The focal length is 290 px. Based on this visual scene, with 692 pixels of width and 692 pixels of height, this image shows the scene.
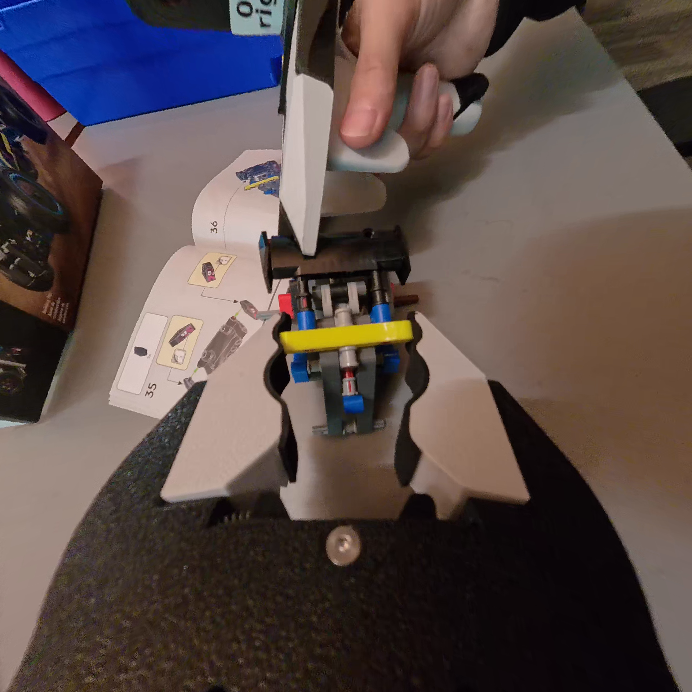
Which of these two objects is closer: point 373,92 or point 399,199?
point 373,92

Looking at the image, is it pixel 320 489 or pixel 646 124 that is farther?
pixel 646 124

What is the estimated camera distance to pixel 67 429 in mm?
192

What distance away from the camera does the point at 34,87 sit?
0.373 m

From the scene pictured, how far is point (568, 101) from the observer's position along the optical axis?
0.241 meters

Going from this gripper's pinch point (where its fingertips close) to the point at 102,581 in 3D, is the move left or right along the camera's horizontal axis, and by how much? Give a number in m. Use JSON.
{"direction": "left", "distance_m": 0.041}

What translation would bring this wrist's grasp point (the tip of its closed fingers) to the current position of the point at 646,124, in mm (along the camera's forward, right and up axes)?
(64, 224, 151)

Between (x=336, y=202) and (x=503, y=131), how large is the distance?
0.185 m

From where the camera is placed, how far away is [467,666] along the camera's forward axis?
3.8 cm

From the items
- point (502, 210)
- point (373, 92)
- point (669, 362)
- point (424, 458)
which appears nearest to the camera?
point (424, 458)

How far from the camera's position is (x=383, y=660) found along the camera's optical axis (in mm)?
39

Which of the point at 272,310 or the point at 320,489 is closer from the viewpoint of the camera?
the point at 320,489

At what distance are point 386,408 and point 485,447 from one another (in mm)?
93

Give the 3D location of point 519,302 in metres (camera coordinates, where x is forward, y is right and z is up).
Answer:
(0.176, 0.105, 0.026)

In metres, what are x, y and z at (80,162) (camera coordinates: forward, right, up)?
(0.281, -0.257, 0.178)

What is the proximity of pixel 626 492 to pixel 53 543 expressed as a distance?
294mm

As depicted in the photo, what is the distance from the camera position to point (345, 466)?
0.506 ft

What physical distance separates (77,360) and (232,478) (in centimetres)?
23.1

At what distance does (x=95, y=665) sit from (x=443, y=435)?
7.1 cm

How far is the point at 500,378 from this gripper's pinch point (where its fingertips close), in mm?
91

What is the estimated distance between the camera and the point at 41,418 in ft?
0.652

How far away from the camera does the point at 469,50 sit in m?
0.160

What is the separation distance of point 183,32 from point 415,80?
29.6 centimetres

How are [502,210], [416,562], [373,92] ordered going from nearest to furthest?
[416,562] < [373,92] < [502,210]

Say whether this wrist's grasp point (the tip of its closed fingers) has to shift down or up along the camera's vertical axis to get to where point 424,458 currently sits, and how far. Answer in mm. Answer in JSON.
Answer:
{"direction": "down", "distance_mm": 41}

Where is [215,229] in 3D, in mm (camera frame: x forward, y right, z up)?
(231, -104, 93)

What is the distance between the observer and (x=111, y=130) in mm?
359
